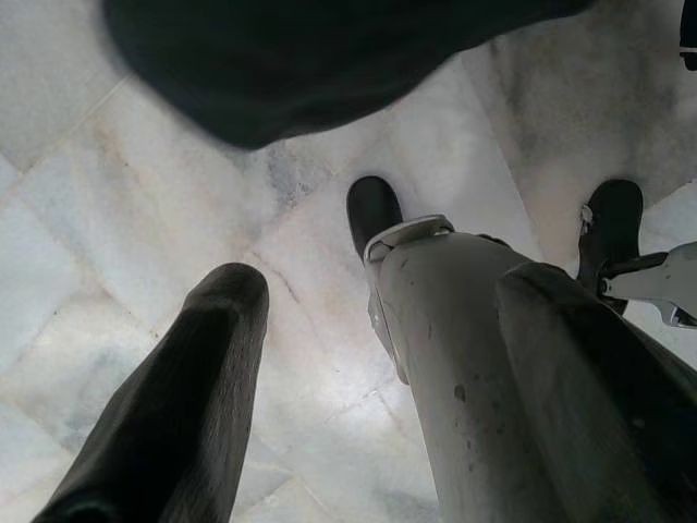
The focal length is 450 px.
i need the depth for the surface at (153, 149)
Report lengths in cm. 57.5 centimetres
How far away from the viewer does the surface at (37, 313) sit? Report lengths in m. 0.624 metres
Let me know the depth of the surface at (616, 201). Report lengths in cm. 56.5 centimetres
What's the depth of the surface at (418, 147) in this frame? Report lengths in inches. 22.6 inches
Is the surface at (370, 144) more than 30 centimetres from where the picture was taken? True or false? true
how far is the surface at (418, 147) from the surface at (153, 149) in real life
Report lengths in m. 0.346 metres
